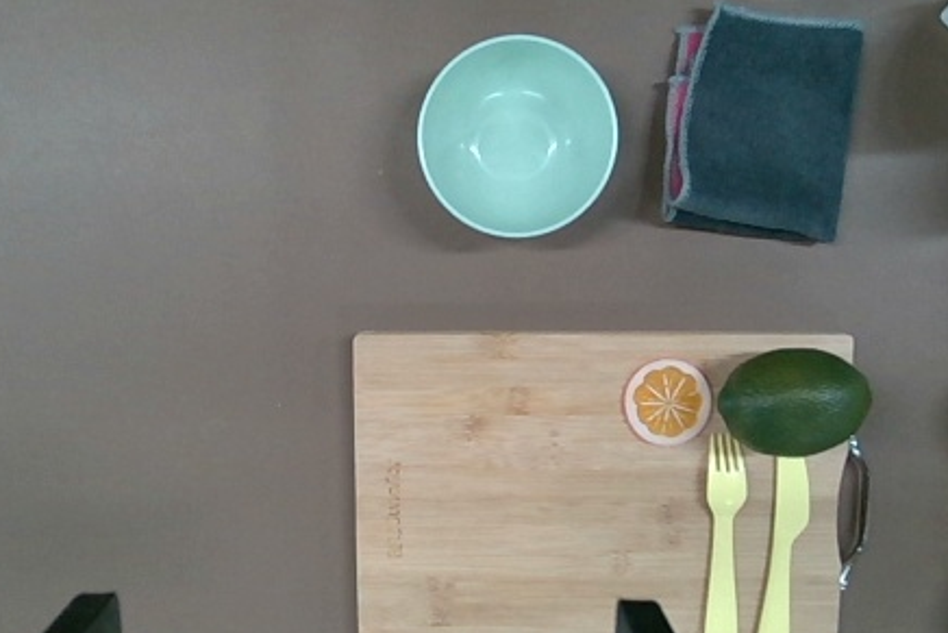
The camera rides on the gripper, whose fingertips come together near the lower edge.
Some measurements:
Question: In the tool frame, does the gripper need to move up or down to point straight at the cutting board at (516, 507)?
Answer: down

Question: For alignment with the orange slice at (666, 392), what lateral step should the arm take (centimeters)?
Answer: 16.8 centimeters right

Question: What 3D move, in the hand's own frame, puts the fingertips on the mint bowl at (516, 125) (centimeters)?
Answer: 6.9 centimeters right, 13.7 centimeters up, 39.3 centimeters forward

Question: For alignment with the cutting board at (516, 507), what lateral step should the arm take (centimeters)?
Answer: 7.2 centimeters right

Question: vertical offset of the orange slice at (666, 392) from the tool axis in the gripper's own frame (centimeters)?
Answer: 3.6 centimeters down

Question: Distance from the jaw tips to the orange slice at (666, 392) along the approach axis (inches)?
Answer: 15.1 inches

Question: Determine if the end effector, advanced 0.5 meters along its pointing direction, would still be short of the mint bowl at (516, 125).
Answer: no

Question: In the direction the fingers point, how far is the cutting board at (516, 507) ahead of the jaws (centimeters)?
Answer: 39.4 centimeters

